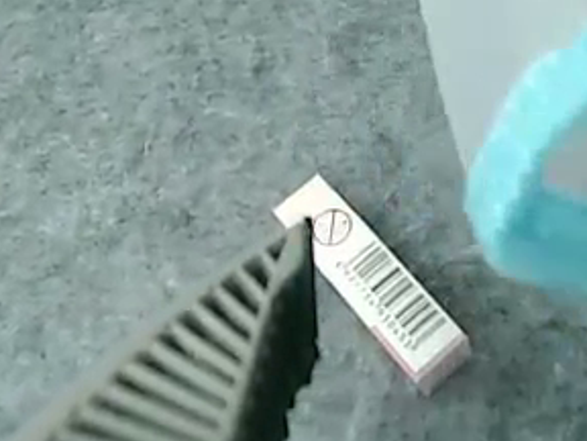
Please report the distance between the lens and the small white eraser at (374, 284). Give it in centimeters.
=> 23.0 cm
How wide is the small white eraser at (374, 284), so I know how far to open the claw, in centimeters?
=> 1.7 cm
